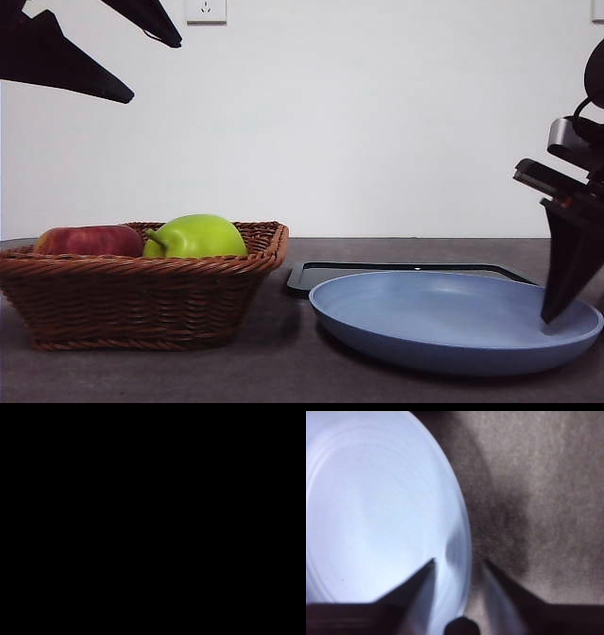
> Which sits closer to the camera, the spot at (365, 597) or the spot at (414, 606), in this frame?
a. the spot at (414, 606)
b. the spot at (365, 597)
a.
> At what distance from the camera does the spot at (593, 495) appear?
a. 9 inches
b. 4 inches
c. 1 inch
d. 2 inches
b.
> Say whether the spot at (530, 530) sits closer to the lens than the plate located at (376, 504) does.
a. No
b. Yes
b.
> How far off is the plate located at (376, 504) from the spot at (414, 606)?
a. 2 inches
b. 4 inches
b.
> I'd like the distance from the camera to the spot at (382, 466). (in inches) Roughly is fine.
6 inches
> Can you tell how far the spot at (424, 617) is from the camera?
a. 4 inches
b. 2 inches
a.
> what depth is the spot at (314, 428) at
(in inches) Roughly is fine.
7 inches
